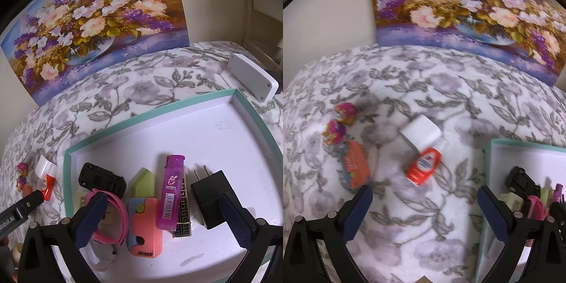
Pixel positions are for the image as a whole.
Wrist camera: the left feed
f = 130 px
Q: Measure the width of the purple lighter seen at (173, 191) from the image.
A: Best guess: 1.9 centimetres.
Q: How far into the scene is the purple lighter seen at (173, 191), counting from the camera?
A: Depth: 12.7 centimetres.
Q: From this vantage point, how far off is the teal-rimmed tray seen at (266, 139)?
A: Approximately 13.8 centimetres.
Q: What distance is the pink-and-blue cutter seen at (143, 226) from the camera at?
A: Close to 12.4 centimetres.
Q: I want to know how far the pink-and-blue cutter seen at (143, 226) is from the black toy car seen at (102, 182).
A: roughly 7.1 centimetres
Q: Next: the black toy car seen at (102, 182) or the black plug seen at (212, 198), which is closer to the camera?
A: The black plug is closest.
